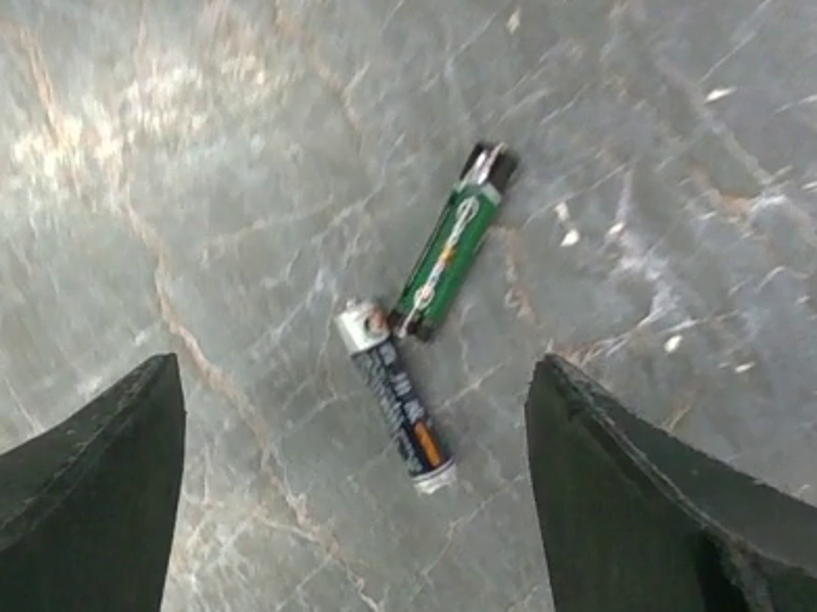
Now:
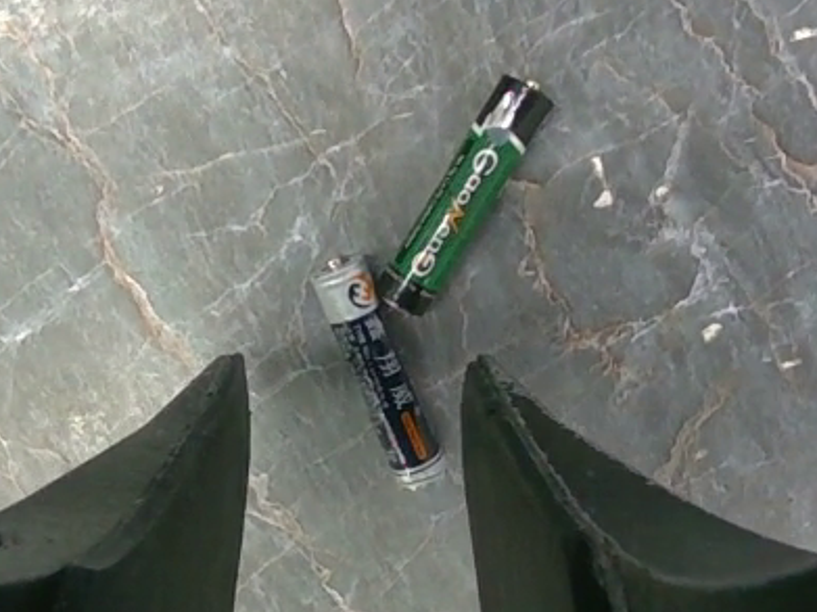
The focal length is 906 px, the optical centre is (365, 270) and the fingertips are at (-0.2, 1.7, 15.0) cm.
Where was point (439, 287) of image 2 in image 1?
[439, 317]
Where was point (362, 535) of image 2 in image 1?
[390, 545]
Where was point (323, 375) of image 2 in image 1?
[348, 402]
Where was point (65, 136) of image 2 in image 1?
[128, 216]
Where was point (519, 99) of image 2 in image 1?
[491, 157]
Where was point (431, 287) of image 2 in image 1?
[432, 316]
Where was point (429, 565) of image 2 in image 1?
[451, 568]
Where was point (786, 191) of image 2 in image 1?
[721, 220]
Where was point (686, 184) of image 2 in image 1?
[636, 221]
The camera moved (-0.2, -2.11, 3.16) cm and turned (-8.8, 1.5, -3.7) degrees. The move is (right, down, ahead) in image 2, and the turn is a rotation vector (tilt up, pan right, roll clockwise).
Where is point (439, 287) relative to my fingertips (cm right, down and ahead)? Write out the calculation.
Match in image 1: (439, 317)
Lens distortion: small
Corrected for the turn = (439, 317) rotated by (8.8, -1.5, 3.7) degrees = (417, 182)
Disparity in y = 182 - 287 = -105 px
Pixels from centre = 182 - 270 = -88 px
Depth = (focal length × move down - pixels from centre × move ahead) / disparity = (906 × (-2.11) - (-88) × 3.16) / (-105) = (-1911.66 - (-278.08)) / (-105) = -1633.58 / (-105) = 15.6 cm
Right of the camera = (x - centre x) × depth / focal length = (439 - 365) × 15.6 / 906 = 1.3 cm
Down from the camera = (y - centre y) × depth / focal length = (287 - 270) × 15.6 / 906 = 0.3 cm
From the fingertips = (right, down, depth) - fingertips = (1.3, 0.3, 15.6) - (-0.2, 1.7, 15.0) = (1.5, -1.4, 0.6) cm
Would the fingertips close on that exact spot? maybe
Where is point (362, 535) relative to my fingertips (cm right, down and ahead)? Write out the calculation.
Match in image 1: (390, 545)
Lens distortion: small
Corrected for the turn = (390, 545) rotated by (8.8, -1.5, 3.7) degrees = (353, 399)
Disparity in y = 399 - 535 = -136 px
Pixels from centre = 399 - 270 = 129 px
Depth = (focal length × move down - pixels from centre × move ahead) / disparity = (906 × (-2.11) - 129 × 3.16) / (-136) = (-1911.66 - 407.64) / (-136) = -2319.3 / (-136) = 17.1 cm
Right of the camera = (x - centre x) × depth / focal length = (362 - 365) × 17.1 / 906 = -0.1 cm
Down from the camera = (y - centre y) × depth / focal length = (535 - 270) × 17.1 / 906 = 5.0 cm
From the fingertips = (right, down, depth) - fingertips = (-0.1, 5.0, 17.1) - (-0.2, 1.7, 15.0) = (0.1, 3.3, 2.1) cm
Would the fingertips close on that exact spot? no
